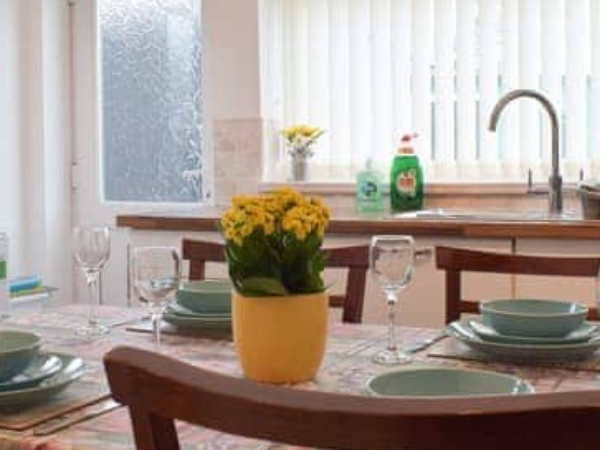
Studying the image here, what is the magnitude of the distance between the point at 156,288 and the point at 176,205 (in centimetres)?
263

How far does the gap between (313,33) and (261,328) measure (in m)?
2.58

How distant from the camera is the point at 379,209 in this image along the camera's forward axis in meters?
3.41

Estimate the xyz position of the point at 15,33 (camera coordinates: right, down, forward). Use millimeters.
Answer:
(-1261, -847, 4069)

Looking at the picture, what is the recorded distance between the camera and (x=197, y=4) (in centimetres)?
397

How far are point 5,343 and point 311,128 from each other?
92.9 inches

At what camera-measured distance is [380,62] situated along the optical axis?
3559 mm

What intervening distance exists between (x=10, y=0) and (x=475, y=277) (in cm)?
252

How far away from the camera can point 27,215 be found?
417 centimetres

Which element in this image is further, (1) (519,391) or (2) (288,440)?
(1) (519,391)

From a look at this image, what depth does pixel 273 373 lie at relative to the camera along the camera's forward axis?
1.27 m

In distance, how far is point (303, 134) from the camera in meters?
3.57

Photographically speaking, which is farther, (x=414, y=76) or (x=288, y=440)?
(x=414, y=76)

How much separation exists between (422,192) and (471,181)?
190 mm

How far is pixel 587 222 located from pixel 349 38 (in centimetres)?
140

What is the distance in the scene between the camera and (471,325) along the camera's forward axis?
1.49 metres

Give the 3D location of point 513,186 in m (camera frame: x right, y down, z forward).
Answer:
(0.76, -0.14, 3.30)

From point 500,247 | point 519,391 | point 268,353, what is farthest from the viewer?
point 500,247

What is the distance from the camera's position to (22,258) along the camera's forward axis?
4178 mm

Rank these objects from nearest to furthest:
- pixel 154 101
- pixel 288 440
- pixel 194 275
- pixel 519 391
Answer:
pixel 288 440, pixel 519 391, pixel 194 275, pixel 154 101

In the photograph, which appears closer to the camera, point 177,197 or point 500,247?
point 500,247

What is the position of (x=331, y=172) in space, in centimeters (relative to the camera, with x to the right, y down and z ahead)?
(12, -21, 366)

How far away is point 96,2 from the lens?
419 centimetres
